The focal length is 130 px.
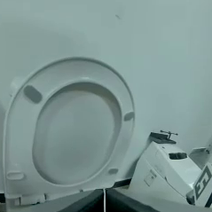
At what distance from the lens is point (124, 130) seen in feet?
1.30

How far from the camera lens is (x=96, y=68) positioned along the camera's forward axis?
0.31 meters

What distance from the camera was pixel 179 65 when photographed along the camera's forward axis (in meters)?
0.80

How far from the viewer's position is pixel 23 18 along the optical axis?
0.35 m

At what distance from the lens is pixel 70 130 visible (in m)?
0.32

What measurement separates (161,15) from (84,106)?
0.63 meters

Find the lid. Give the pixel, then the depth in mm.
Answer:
(75, 121), 324 mm

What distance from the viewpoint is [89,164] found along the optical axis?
1.232 feet

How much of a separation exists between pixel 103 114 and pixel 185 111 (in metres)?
0.98

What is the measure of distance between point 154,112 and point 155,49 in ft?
1.28

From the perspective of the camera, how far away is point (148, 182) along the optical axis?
2.538 ft

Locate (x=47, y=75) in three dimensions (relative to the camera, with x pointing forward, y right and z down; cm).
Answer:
(25.3, -11.5, -6.2)

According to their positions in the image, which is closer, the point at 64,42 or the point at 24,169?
the point at 24,169

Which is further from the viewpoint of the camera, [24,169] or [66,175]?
[66,175]

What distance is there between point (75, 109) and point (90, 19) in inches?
14.14

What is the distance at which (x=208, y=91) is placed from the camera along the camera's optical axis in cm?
122.1

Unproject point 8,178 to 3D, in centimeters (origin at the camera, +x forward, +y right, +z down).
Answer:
(23.9, -22.7, 16.2)

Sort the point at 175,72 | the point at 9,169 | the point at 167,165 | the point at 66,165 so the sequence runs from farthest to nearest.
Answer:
1. the point at 175,72
2. the point at 167,165
3. the point at 66,165
4. the point at 9,169
